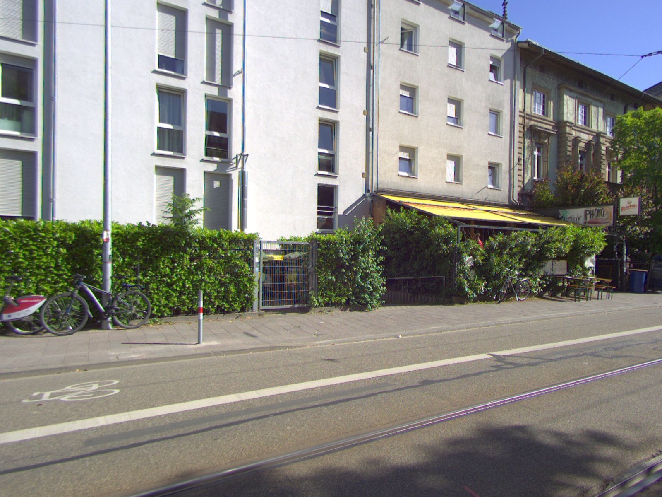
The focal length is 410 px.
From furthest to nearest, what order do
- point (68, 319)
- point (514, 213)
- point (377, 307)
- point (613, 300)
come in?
point (514, 213) → point (613, 300) → point (377, 307) → point (68, 319)

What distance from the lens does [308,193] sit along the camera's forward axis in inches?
667

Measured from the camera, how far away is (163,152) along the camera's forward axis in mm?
14030

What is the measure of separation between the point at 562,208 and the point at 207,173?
17.6m

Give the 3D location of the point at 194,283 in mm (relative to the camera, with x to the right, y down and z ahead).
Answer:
(-3011, 741, 9030)

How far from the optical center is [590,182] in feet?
64.9

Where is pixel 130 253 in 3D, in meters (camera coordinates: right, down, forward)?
(-4.13, 0.10, 8.45)

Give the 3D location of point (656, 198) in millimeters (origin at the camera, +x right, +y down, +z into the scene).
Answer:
(17872, -2644, 22140)

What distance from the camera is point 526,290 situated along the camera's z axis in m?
14.3

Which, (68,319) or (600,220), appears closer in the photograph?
(68,319)

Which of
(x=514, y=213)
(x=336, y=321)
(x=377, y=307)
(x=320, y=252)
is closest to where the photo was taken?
(x=336, y=321)

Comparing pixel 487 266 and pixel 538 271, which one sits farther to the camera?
pixel 538 271

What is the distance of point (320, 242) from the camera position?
10605mm

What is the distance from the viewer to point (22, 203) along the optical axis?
12259mm

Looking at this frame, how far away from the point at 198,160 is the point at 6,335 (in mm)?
8826

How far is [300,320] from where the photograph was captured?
920cm

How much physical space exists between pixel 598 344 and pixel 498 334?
172 centimetres

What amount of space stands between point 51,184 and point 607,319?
51.8ft

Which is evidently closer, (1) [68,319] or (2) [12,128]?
(1) [68,319]

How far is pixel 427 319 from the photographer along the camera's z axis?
388 inches

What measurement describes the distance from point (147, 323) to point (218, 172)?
805 cm

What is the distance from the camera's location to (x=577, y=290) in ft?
54.5

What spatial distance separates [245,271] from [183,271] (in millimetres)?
1429
